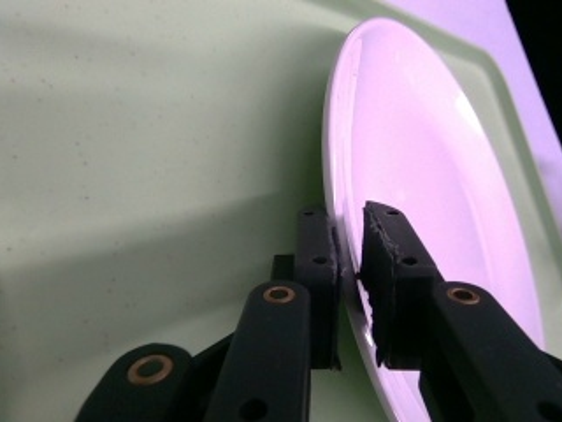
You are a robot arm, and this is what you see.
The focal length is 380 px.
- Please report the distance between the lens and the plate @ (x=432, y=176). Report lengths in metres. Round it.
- The camera is 0.21m from the plate @ (x=432, y=176).
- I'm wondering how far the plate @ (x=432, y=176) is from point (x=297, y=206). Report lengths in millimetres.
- I get 102mm.
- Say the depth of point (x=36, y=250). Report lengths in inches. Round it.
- Its depth is about 3in.
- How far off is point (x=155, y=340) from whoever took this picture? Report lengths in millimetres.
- 100mm.
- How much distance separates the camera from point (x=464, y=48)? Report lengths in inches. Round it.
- Around 11in.
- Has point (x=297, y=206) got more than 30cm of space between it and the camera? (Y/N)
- N
